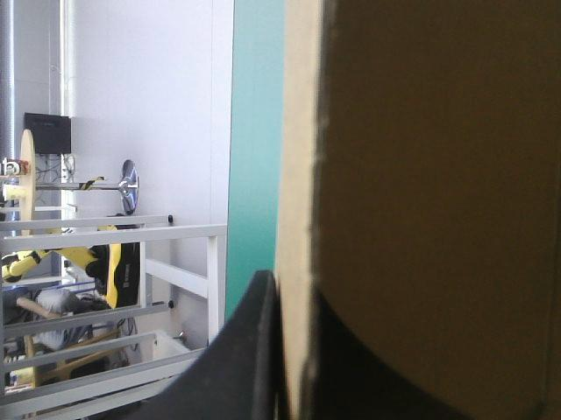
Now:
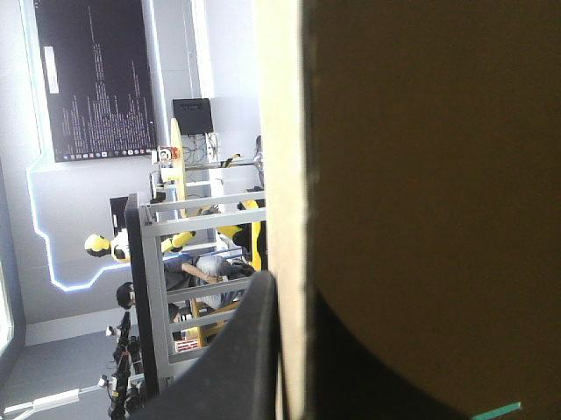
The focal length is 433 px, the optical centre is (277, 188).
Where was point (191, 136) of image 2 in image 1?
[43, 155]
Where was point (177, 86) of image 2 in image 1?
[32, 99]
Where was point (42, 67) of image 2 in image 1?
out of view
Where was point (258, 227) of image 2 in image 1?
[117, 256]
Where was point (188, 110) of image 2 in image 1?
[42, 127]
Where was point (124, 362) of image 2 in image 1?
out of view
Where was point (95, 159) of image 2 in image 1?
out of view
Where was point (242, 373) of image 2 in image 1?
on the gripper
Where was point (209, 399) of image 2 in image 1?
on the gripper
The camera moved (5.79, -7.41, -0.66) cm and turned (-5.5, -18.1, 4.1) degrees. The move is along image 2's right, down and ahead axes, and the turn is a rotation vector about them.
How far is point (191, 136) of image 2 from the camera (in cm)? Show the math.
Match in image 1: (43, 155)
Lens distortion: small
With the camera's turn undone = (43, 155) rotated by (5.5, 18.1, -4.1) degrees = (194, 129)
Disparity in y = 129 - 136 = -7 px, too small to triangulate
Estimated depth ≈ 495.5 cm
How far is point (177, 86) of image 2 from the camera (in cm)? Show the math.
Match in image 1: (32, 99)
Lens distortion: small
With the camera's turn undone = (32, 99) rotated by (5.5, 18.1, -4.1) degrees = (180, 79)
Disparity in y = 79 - 86 = -7 px, too small to triangulate
Estimated depth ≈ 509.5 cm
